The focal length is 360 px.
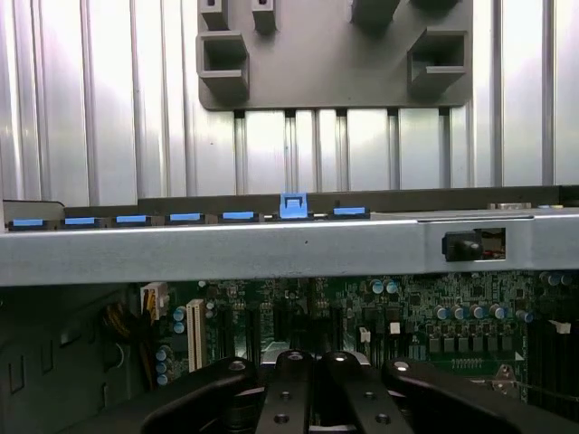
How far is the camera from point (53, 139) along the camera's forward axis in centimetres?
28.1

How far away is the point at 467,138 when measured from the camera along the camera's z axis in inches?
10.79

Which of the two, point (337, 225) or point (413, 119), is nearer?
point (337, 225)

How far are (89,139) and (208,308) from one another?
165mm

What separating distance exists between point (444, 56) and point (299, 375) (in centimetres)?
24.9

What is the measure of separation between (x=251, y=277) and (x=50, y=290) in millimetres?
117

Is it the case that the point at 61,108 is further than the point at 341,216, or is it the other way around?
the point at 61,108

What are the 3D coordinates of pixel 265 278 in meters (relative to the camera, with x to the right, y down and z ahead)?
(-0.007, 0.018, 0.111)

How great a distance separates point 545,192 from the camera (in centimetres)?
25.7

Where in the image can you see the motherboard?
[416, 312]

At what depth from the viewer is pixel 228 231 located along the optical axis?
0.111 metres

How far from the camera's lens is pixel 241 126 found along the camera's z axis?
27.9 cm

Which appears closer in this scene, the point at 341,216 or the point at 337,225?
the point at 337,225

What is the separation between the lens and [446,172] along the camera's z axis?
27.5cm

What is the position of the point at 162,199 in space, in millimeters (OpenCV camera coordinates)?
(-95, -17, 268)

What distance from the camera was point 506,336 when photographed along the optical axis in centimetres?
25.2

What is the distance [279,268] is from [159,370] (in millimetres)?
198

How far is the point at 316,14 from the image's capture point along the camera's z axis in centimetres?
27.0
